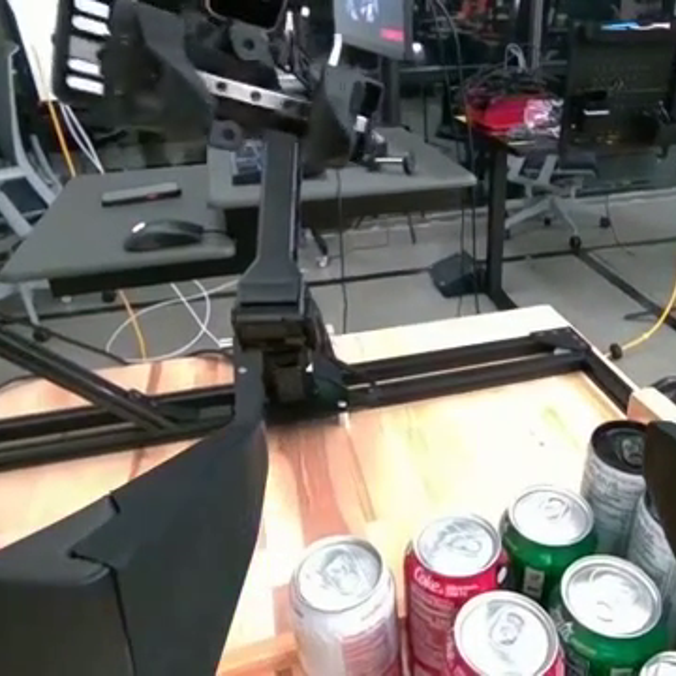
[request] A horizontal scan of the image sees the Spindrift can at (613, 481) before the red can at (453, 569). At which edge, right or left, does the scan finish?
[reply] left
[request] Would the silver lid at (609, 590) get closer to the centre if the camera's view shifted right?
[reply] yes
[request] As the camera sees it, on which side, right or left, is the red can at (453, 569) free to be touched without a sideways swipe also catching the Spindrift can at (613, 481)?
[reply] left
